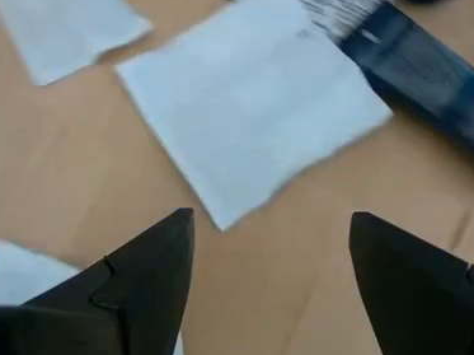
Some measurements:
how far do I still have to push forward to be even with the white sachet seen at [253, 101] 0.08m
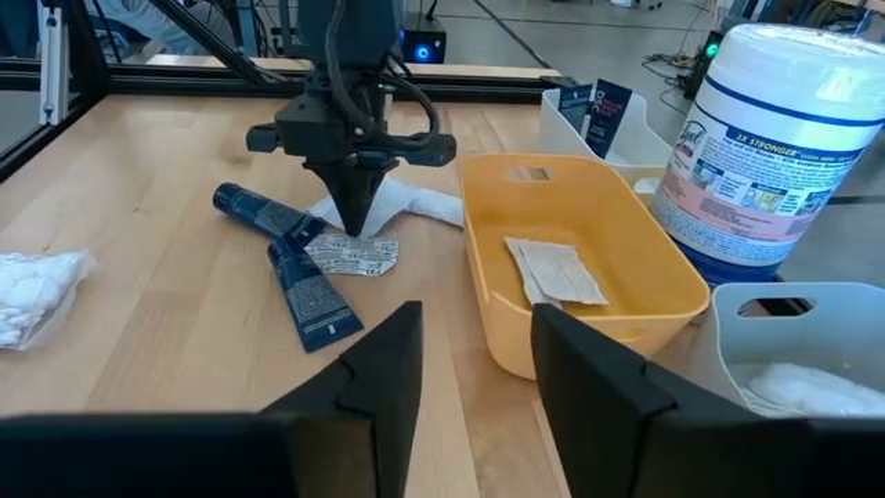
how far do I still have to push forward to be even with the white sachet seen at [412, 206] 0.36m
